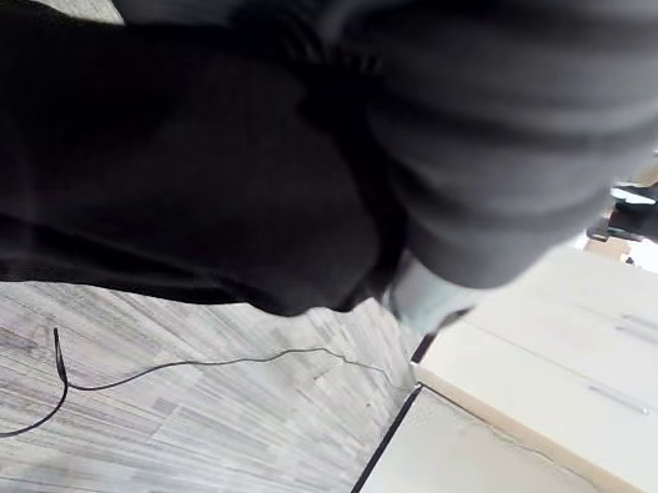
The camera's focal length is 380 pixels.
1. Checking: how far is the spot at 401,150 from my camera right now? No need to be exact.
0.07 metres.
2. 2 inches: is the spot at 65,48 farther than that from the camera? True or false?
True.
